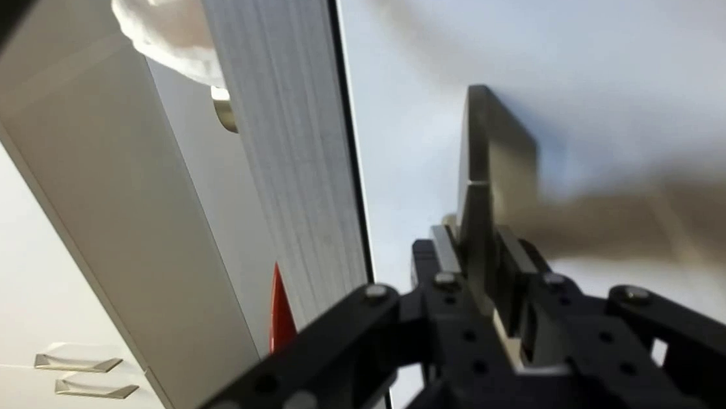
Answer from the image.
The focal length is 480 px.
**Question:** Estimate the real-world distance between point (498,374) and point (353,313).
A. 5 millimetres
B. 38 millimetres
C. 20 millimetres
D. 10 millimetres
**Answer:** B.

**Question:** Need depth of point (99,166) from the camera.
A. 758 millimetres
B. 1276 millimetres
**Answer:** A.

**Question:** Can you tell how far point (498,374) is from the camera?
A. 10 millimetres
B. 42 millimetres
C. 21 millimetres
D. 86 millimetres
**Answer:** D.

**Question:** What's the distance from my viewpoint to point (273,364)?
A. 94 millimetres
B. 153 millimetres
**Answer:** A.

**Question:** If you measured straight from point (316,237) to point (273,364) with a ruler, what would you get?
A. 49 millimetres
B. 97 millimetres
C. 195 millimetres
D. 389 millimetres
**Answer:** B.

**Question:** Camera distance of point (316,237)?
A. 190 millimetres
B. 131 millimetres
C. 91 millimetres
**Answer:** A.

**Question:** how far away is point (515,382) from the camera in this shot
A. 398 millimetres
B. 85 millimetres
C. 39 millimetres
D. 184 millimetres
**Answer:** B.

